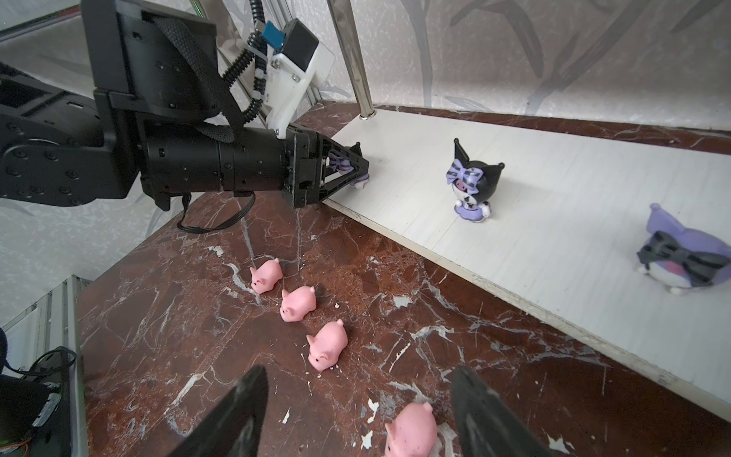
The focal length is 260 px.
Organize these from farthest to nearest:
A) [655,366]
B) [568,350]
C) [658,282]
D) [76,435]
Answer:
[76,435] → [568,350] → [658,282] → [655,366]

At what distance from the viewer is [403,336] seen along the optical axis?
265 millimetres

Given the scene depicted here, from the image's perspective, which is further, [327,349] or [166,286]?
[166,286]

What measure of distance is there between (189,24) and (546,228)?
30.1cm

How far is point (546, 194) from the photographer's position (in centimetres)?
24.0

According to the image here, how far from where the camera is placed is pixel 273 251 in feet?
1.34

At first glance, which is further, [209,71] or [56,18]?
[56,18]

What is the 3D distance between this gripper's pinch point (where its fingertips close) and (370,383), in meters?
0.18

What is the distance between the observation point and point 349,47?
14.93 inches

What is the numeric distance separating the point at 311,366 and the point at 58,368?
408 mm

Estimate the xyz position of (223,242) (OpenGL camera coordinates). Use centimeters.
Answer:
(-23.8, -2.0, -46.5)

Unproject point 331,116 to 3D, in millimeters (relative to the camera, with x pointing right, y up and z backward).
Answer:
(-64, 273, -664)

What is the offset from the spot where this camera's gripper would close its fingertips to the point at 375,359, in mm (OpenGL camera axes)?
(21, -72, -166)

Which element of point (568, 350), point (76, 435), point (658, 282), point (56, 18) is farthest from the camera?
point (56, 18)

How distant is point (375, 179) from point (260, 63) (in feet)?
0.56

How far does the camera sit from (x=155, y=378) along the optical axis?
32.7cm

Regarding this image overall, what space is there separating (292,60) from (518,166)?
24.5cm

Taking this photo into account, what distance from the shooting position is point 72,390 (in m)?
0.35

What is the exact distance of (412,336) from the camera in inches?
10.35

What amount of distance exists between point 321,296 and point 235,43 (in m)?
0.29

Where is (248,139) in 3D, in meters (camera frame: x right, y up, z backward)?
(-0.095, 0.076, -0.230)

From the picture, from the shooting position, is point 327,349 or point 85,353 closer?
point 327,349

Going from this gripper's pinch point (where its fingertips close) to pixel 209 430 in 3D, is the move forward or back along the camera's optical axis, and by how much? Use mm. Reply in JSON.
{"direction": "back", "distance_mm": 30}

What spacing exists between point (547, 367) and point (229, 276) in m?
0.41

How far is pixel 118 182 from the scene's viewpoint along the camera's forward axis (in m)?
0.18

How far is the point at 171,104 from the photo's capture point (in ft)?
0.59

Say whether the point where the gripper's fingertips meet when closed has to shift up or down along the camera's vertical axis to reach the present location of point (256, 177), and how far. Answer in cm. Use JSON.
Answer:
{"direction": "up", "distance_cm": 9.6}
